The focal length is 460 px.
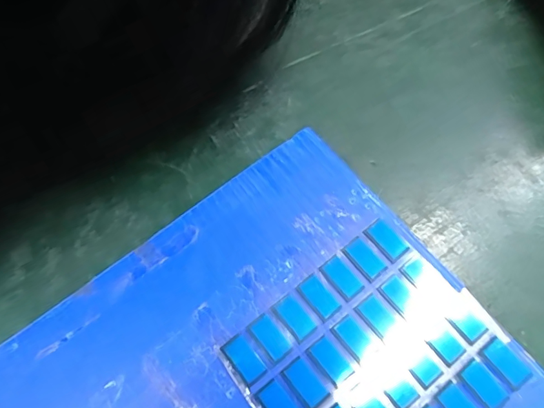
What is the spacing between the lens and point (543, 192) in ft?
0.512

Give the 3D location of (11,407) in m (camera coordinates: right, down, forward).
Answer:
(-0.073, 0.057, 0.135)

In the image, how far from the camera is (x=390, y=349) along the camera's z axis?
132 millimetres

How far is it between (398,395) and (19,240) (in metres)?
0.129

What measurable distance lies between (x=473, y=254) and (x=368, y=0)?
11.5 cm

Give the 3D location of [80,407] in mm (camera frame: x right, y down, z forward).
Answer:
(-53, 57, 133)

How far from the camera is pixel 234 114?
17.2 centimetres

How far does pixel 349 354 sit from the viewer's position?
13.2 centimetres

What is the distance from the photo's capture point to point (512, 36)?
0.183 m

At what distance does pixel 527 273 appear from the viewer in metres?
0.147

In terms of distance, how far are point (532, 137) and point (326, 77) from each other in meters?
0.080

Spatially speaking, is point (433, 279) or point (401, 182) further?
point (401, 182)

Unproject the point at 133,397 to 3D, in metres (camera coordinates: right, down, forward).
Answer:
(-0.039, 0.054, 0.133)

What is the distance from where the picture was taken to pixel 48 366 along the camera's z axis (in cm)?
13.8

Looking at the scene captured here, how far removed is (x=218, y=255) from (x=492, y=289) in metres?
0.088

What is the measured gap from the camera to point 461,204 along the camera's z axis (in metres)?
0.156

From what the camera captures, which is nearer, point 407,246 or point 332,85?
point 407,246

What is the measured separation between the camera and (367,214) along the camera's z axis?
149 mm

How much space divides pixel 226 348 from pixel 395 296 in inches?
2.06

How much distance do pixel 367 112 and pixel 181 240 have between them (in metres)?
0.082

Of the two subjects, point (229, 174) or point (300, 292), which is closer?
point (300, 292)
